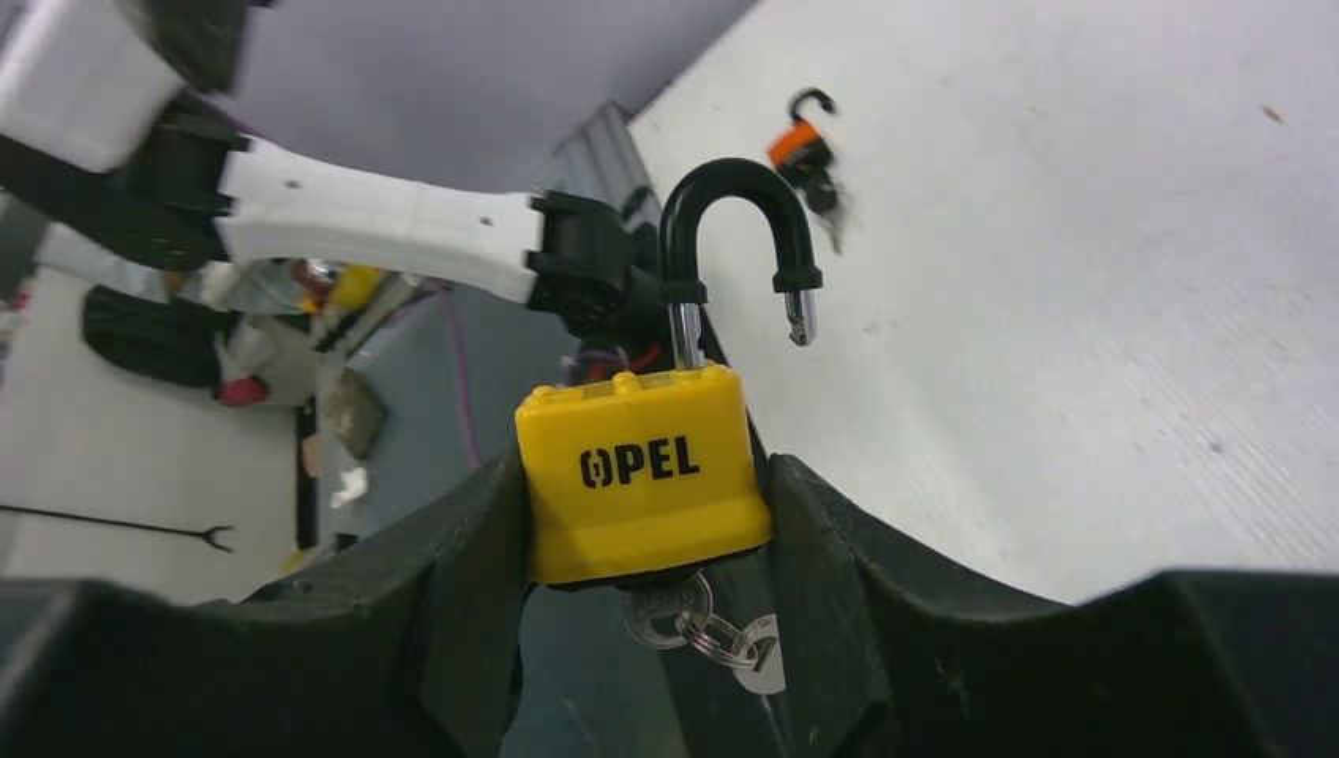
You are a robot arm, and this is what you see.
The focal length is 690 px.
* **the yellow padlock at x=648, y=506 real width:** 0.042 metres
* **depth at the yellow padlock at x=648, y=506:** 0.128 metres
